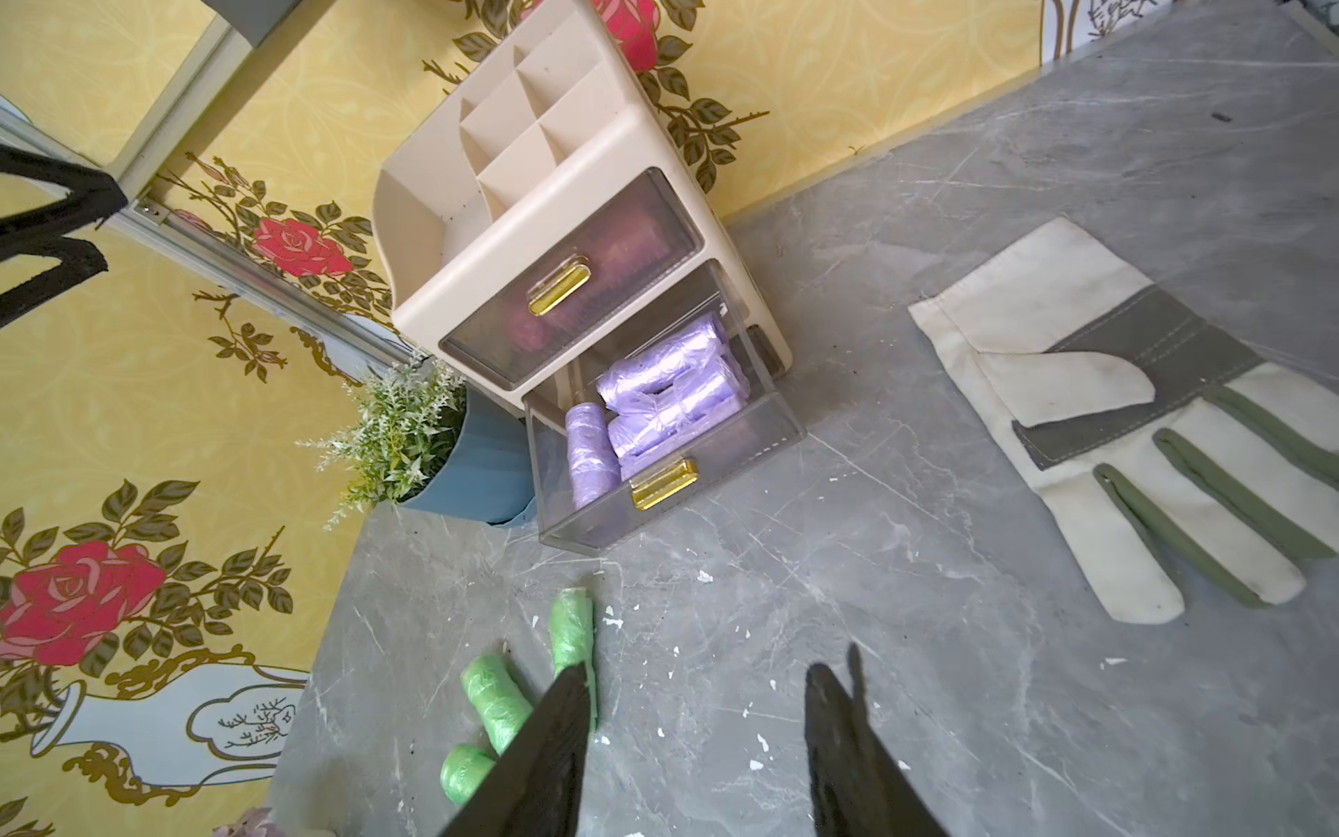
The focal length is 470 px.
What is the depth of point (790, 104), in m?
0.508
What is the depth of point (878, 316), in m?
0.424
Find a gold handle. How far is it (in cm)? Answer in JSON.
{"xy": [569, 277], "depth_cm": 30.7}
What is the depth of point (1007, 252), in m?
0.378
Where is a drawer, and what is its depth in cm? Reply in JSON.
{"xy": [639, 236], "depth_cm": 30.4}
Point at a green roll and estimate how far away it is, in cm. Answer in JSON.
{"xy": [495, 695], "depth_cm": 42.4}
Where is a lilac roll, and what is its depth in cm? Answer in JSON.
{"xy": [593, 463], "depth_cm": 35.6}
